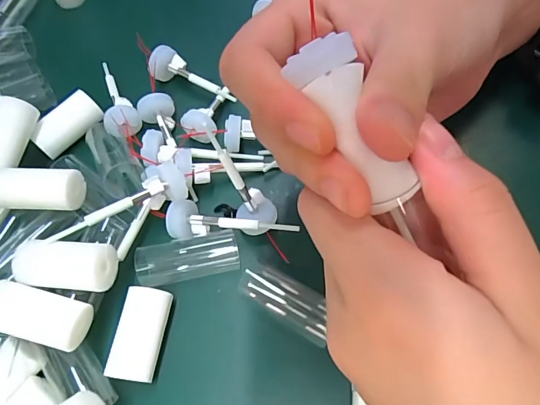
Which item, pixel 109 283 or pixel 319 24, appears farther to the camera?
pixel 109 283

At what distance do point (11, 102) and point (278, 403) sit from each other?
205 mm

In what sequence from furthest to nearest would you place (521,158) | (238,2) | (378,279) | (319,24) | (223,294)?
(238,2) → (521,158) → (223,294) → (319,24) → (378,279)

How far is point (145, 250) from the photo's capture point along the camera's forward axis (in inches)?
8.00

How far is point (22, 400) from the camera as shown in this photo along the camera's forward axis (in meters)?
0.18

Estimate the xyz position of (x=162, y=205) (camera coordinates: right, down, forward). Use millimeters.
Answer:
(-57, 1, 217)

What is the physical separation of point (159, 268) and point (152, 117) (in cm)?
9.5

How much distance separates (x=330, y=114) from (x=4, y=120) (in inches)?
7.83

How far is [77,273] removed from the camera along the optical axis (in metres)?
0.18

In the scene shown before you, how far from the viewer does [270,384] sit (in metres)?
0.19

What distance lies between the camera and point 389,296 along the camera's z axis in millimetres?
96

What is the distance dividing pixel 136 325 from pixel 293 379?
77 millimetres

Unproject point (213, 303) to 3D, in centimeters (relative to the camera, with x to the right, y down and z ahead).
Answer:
(-2.8, 5.1, 20.6)

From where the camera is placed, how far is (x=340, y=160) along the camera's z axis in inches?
4.24

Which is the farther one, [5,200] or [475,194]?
[5,200]

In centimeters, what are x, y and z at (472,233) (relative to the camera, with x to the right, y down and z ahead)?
(5.1, 0.8, 10.2)

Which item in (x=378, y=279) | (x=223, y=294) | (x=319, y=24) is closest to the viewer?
(x=378, y=279)

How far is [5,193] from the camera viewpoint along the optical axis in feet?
0.66

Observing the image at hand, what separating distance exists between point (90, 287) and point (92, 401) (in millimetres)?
45

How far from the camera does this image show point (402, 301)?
9.4 cm

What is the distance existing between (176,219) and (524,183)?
19.8cm

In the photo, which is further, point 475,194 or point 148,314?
point 148,314

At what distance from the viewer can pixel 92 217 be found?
0.19m
